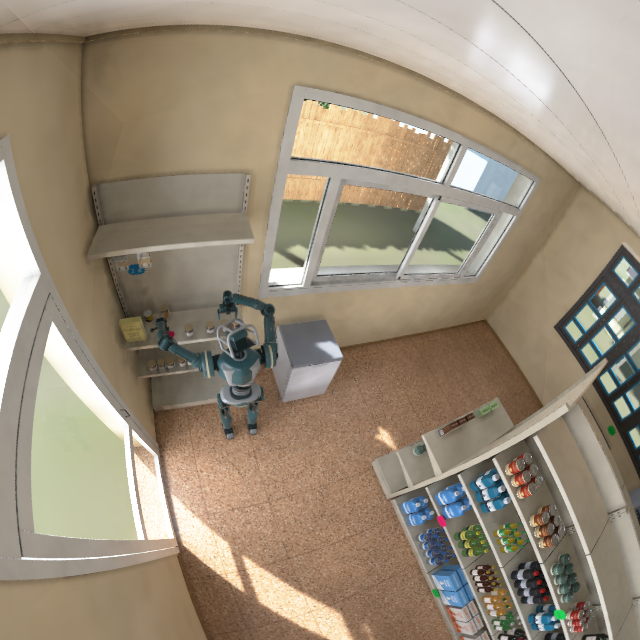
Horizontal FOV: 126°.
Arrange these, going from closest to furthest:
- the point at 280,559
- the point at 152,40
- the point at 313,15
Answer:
the point at 313,15
the point at 152,40
the point at 280,559

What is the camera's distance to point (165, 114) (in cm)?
113.6

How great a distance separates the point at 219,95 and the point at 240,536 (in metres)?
3.291

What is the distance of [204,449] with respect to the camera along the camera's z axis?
2.519 meters

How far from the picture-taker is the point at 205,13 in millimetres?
590

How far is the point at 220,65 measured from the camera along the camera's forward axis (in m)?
1.038

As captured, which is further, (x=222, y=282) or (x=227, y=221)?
(x=222, y=282)

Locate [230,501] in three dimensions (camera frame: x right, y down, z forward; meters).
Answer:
(-0.833, 1.689, 2.248)

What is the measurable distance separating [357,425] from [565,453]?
7.316 ft

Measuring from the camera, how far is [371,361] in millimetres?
3757

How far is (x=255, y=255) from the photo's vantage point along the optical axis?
2150mm

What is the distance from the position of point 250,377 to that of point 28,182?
1665 millimetres

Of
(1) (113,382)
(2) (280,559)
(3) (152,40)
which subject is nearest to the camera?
(3) (152,40)

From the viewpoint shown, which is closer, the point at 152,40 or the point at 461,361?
the point at 152,40

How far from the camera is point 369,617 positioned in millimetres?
1664

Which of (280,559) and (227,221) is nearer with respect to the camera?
(227,221)

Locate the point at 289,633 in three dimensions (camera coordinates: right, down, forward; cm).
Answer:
(-26.8, 275.9, 146.2)

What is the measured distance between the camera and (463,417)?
6.641 ft

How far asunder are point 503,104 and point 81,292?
8.121 feet

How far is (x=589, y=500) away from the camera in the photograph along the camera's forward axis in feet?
3.158

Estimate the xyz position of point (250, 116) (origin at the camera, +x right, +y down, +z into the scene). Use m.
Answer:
(-0.395, -1.157, 1.336)

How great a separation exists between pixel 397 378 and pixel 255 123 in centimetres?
328.1

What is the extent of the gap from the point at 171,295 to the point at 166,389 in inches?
45.65
